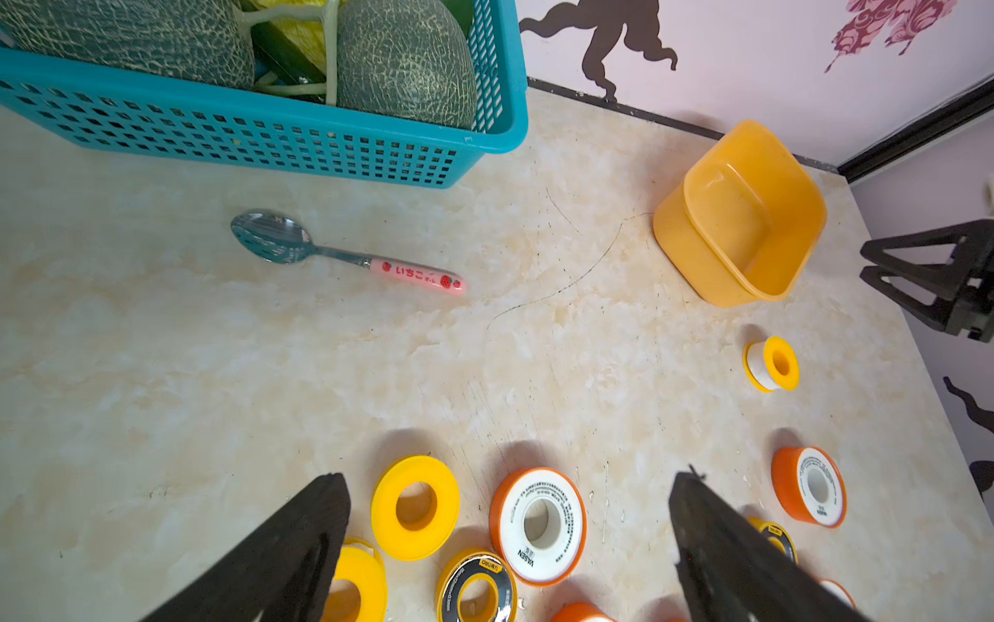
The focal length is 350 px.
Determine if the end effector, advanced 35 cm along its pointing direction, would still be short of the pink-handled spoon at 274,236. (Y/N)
N.
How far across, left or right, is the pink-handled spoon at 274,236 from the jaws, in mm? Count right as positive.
-165
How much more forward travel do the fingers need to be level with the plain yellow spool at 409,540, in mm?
70
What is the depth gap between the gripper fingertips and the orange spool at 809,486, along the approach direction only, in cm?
17.5
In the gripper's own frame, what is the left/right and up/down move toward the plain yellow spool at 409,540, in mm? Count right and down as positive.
-58, 139
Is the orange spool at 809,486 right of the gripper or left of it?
right
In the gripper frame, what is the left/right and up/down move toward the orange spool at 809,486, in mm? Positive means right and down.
319, 234
